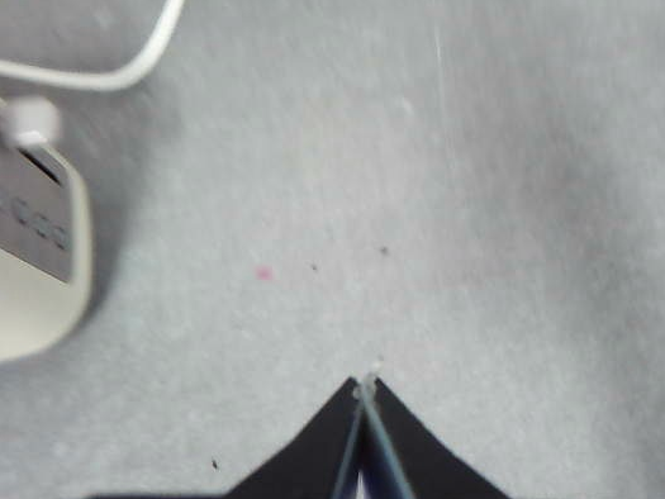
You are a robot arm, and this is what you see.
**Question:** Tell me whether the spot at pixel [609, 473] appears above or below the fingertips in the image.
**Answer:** below

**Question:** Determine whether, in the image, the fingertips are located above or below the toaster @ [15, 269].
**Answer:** below

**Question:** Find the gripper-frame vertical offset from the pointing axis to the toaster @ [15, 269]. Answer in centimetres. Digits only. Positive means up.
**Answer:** -3.3

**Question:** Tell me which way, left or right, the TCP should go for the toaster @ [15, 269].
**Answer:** left

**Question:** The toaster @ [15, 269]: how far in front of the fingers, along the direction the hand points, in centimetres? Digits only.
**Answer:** 16.9

